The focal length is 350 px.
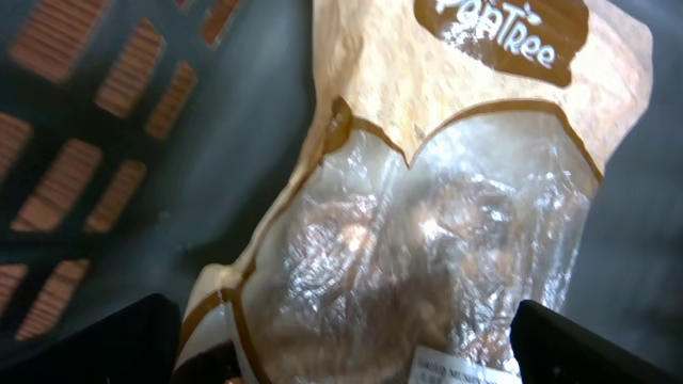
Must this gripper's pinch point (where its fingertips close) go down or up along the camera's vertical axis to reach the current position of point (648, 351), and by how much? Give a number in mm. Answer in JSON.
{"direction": "down", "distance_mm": 37}

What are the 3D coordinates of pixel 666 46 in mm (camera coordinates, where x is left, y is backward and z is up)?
(-155, -165, 70)

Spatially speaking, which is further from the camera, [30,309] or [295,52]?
[295,52]

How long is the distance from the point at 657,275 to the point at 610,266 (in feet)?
0.074

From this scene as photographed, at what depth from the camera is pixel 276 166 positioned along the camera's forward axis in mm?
141

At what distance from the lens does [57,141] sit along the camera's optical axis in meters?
0.085

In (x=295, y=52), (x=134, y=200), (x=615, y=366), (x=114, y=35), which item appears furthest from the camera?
(x=295, y=52)

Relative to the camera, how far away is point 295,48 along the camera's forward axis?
0.473ft

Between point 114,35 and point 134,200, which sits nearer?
point 114,35

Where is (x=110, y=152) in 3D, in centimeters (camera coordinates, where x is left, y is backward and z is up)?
(6.9, -10.2, 1.2)

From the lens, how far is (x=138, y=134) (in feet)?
0.360

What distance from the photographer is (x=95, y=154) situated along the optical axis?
0.098 m

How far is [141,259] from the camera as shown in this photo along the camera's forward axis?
131 millimetres

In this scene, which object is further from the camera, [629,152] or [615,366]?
[629,152]

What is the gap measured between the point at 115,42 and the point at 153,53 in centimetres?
1.4

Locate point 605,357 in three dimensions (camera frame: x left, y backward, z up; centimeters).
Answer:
(-4.9, -6.4, -3.1)

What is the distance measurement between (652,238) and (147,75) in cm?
21.4

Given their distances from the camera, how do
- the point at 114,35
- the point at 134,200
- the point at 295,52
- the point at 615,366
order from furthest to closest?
1. the point at 295,52
2. the point at 134,200
3. the point at 114,35
4. the point at 615,366

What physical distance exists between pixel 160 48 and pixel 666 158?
8.48 inches

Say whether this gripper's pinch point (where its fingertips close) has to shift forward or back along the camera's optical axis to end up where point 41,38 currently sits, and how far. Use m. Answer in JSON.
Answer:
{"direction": "back", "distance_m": 0.024}

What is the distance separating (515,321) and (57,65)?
0.129 meters

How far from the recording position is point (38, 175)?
0.277 ft

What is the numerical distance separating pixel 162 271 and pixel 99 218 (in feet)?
0.112

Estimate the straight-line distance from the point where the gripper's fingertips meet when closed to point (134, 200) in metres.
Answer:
0.082

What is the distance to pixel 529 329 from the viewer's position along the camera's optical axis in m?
0.087

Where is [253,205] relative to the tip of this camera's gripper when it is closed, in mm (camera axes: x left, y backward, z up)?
(35, -43, 29)

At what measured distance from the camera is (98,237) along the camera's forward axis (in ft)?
0.369
